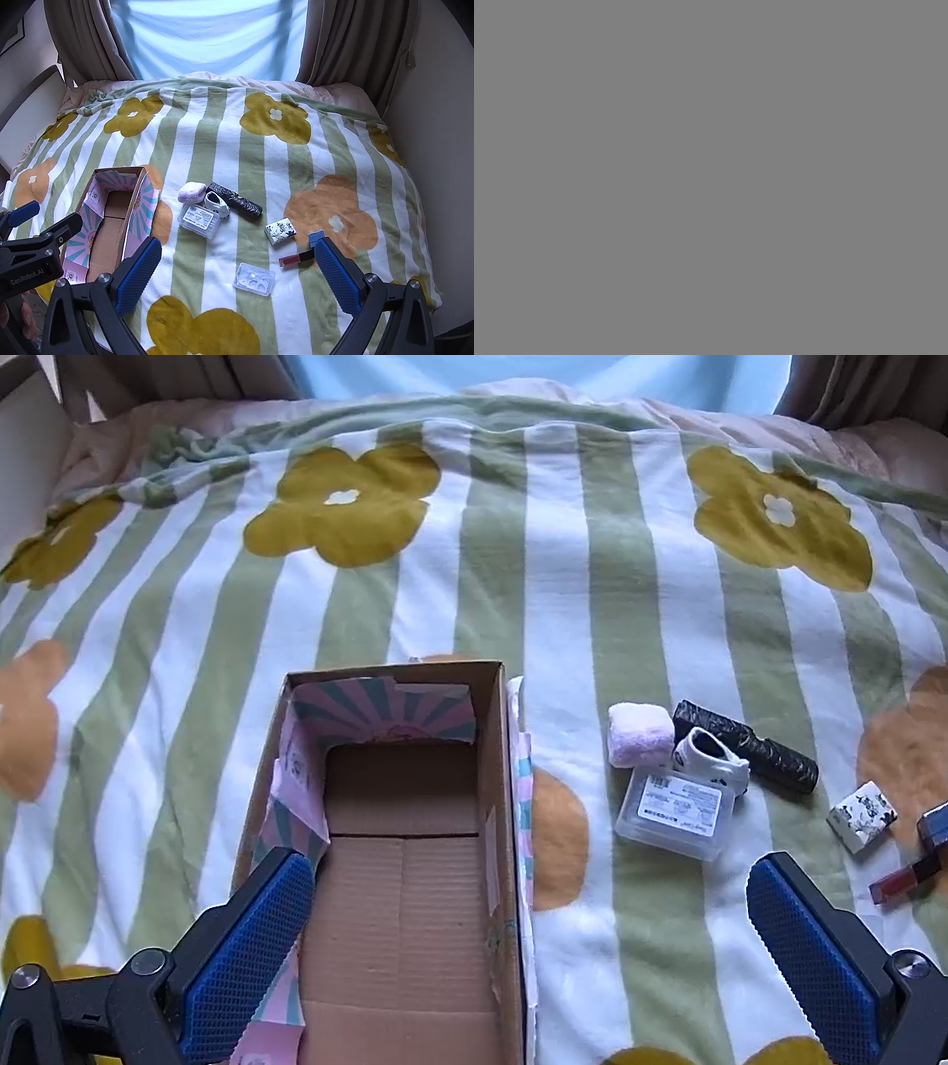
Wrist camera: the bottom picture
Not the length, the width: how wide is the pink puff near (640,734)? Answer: 52 millimetres.
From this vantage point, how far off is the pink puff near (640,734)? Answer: 391 millimetres.
